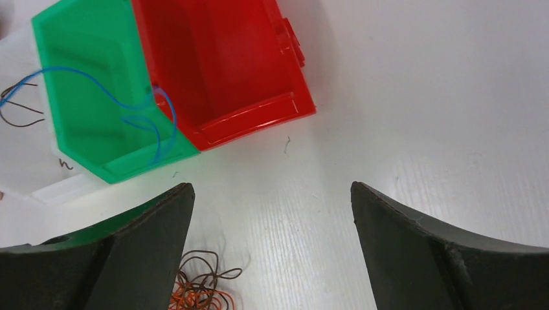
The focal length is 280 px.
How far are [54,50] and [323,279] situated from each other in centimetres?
35.6

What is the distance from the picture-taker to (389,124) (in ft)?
0.820

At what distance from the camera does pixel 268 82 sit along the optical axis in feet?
0.932

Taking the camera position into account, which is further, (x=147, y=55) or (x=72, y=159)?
(x=72, y=159)

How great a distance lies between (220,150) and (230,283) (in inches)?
5.65

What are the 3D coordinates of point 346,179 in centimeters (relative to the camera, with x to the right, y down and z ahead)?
(6.9, 2.2, 26.1)

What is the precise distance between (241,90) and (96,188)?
0.204 m

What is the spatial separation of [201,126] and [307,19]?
0.484 ft

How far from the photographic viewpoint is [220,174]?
11.91 inches

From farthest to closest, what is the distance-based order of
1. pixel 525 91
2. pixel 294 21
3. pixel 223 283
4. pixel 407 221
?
pixel 223 283 > pixel 294 21 > pixel 525 91 > pixel 407 221

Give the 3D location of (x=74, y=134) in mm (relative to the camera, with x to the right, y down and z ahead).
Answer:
(-199, -21, 278)

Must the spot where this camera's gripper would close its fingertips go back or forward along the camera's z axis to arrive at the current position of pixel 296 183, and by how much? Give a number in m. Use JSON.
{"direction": "forward", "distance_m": 0.126}

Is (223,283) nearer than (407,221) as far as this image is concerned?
No

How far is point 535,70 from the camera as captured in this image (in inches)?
8.55

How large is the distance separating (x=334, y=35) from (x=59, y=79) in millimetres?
277

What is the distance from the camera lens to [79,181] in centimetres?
31.0

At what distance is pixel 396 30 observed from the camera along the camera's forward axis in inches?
9.80

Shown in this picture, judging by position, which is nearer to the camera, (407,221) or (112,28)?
(407,221)

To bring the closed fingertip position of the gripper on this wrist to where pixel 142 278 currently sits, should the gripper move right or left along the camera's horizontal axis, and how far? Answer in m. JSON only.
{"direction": "left", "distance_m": 0.042}

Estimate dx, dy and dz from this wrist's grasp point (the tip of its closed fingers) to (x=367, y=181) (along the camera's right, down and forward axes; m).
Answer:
(0.088, 0.006, 0.106)

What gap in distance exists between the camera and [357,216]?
137mm

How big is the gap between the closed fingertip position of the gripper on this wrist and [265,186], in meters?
0.138

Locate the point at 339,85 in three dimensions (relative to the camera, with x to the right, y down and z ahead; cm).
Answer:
(6.3, -6.7, 26.4)

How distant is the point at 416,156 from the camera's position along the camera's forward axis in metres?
0.243

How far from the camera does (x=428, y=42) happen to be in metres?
0.241

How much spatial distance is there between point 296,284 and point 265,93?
19.4cm

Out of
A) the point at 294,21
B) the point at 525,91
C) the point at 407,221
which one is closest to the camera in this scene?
the point at 407,221
